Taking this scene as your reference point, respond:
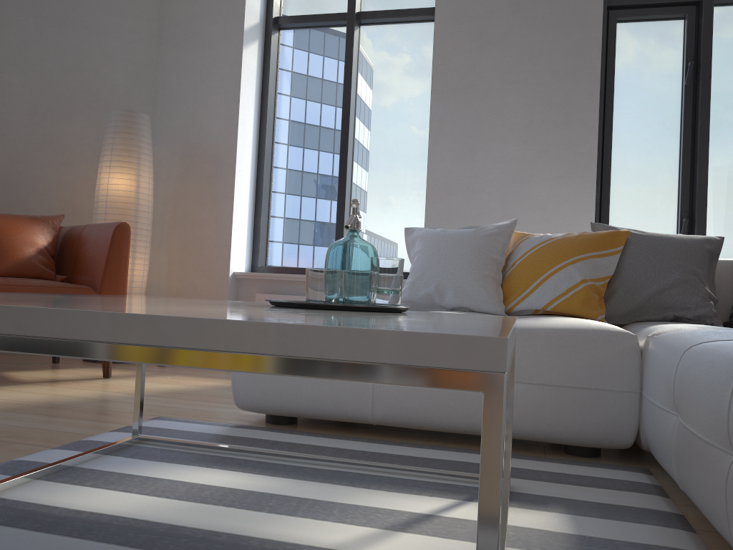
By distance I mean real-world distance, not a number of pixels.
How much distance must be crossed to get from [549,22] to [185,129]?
2474mm

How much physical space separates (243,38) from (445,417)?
10.7ft

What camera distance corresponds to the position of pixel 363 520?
51.6 inches

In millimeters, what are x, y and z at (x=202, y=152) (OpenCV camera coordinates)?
(-1123, -840, 4341)

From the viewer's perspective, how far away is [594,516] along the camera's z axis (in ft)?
4.65

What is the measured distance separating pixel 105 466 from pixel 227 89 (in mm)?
3236

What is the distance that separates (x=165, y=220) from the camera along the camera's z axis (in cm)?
438

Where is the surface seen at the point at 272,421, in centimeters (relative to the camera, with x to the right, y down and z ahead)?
(-34, 53, 229)

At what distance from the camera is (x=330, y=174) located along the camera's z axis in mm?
4603

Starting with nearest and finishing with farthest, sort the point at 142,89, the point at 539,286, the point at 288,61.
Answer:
the point at 539,286 < the point at 142,89 < the point at 288,61

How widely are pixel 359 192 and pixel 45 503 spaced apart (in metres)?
3.45

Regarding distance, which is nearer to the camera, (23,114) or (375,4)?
(23,114)

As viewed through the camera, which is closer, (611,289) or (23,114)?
(611,289)

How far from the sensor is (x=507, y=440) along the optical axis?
1.61 m

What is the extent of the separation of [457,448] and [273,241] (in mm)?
2955

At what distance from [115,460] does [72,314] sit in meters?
1.12

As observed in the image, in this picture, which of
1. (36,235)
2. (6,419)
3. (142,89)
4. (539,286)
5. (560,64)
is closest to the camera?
(6,419)

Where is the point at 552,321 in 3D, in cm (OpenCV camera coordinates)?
(61, 15, 208)

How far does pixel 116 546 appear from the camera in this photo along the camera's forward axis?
1.12 m

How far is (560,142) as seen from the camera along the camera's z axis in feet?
12.4

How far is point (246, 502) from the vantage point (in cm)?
139

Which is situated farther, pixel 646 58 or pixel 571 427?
pixel 646 58

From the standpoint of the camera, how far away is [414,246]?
2.96 meters
